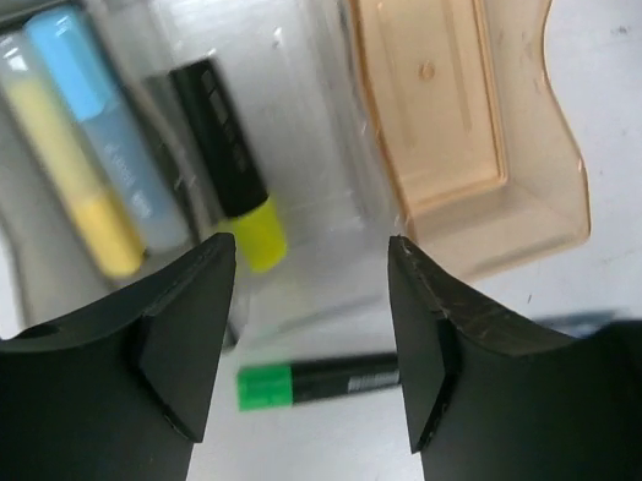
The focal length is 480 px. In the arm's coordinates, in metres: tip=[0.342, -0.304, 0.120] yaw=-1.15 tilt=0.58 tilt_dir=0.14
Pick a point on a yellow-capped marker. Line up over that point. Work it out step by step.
Yellow-capped marker: at (230, 165)
Spot straight below the gripper: (282, 158)
Gap right in the picture ~ -0.025 m
Gap up in the picture ~ 0.003 m
Picture right, in the arm's axes = (cos(yaw), sin(yaw)) = (cos(-1.15), sin(-1.15)) = (0.408, -0.913)
Picture up, in the arm's axes = (-sin(yaw), cos(yaw)) = (0.913, 0.408)
Move = gap right * picture right + gap up * picture up = -0.025 * (0.408, -0.913) + 0.003 * (0.913, 0.408) = (-0.007, 0.024) m
Target = tip + move = (0.342, -0.304) + (-0.007, 0.024) = (0.335, -0.280) m
Distance to move = sqrt((-0.007)**2 + 0.024**2) = 0.025 m
Lined up before moving (within 0.02 m)? 0.025 >= 0.02, so no
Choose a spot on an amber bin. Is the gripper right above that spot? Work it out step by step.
Amber bin: at (501, 102)
Spot straight below the gripper: (282, 158)
Gap right in the picture ~ 0.117 m
Gap up in the picture ~ 0.026 m
Picture right, in the arm's axes = (cos(yaw), sin(yaw)) = (cos(-1.15), sin(-1.15)) = (0.408, -0.913)
Picture up, in the arm's axes = (-sin(yaw), cos(yaw)) = (0.913, 0.408)
Move = gap right * picture right + gap up * picture up = 0.117 * (0.408, -0.913) + 0.026 * (0.913, 0.408) = (0.071, -0.096) m
Target = tip + move = (0.342, -0.304) + (0.071, -0.096) = (0.413, -0.400) m
Distance to move = sqrt(0.071**2 + (-0.096)**2) = 0.119 m
Lined up (within 0.02 m)? 0.119 >= 0.02, so no
